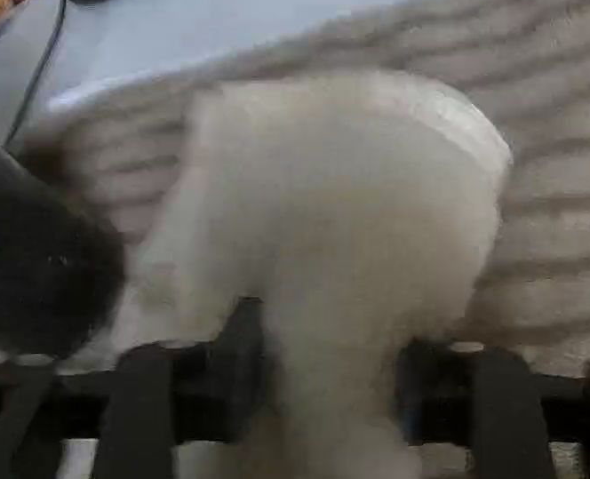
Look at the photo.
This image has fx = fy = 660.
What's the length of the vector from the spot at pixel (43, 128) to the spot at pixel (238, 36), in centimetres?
11.0 centimetres

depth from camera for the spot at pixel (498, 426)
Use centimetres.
7.6 centimetres

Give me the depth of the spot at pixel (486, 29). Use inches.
8.1 inches

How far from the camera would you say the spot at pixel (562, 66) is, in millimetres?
179 millimetres

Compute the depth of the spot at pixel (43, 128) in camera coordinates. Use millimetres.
312 millimetres

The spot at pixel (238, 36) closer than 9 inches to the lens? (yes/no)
no

